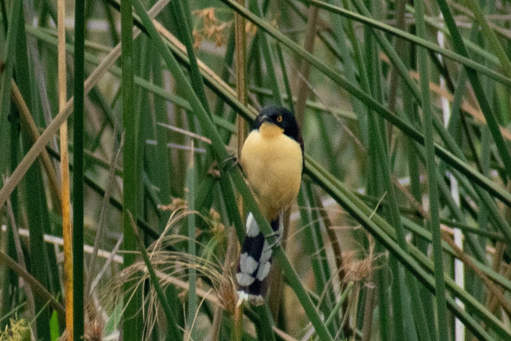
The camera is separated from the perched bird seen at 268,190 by 36.3 inches.
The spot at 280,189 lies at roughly 36.2 inches from the camera.
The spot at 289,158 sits 36.4 inches from the camera.
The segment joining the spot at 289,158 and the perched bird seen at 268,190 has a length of 1.5 inches.
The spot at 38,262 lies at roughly 35.1 inches from the camera.
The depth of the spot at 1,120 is 32.6 inches.
